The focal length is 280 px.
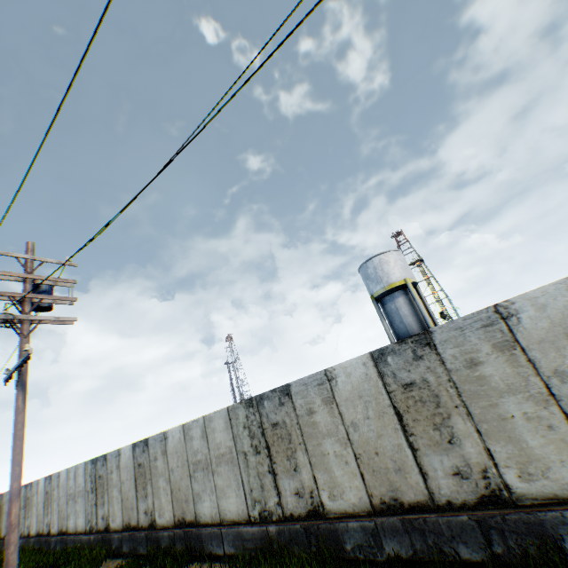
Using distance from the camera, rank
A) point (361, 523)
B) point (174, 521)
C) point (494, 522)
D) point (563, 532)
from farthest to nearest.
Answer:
1. point (174, 521)
2. point (361, 523)
3. point (494, 522)
4. point (563, 532)

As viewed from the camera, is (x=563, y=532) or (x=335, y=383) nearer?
(x=563, y=532)

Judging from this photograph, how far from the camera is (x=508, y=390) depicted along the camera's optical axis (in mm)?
4734

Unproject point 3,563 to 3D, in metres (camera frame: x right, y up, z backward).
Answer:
(-14.40, -14.31, -14.56)

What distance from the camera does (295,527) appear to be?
6.67 metres

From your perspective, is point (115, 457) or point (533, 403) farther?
point (115, 457)

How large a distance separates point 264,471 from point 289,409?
72.8 inches

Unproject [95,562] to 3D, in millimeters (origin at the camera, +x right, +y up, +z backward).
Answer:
(-7035, -10379, -10594)

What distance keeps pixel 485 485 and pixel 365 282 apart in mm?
21571

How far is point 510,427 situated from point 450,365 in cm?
122

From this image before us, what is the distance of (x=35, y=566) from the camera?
1164 cm

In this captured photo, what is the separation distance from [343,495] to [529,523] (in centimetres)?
318

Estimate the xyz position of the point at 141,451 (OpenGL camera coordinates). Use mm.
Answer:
(-5603, -6581, -11172)

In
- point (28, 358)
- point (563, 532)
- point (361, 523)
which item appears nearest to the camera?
point (563, 532)

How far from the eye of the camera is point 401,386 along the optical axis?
575 cm

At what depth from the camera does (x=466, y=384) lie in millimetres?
5094

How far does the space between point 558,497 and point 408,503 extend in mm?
2296

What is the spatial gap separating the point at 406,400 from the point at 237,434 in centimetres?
502

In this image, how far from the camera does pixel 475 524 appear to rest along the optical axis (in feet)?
15.5

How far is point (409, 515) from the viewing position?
5324mm

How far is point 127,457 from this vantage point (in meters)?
11.8

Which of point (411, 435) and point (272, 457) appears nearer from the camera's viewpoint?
point (411, 435)

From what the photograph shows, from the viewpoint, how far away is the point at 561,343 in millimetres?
4430
